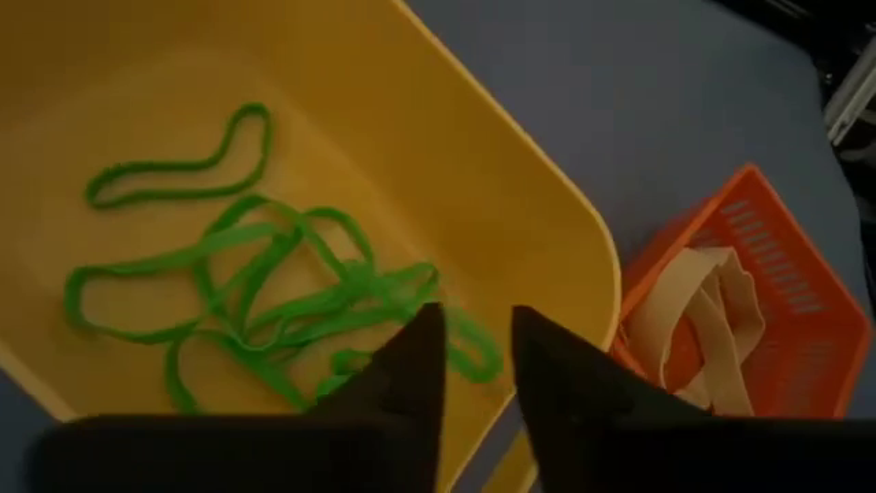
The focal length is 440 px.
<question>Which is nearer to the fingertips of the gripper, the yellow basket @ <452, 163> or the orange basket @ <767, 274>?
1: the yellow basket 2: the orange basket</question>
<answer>1</answer>
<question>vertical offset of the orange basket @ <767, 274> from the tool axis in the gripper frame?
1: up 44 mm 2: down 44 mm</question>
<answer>2</answer>
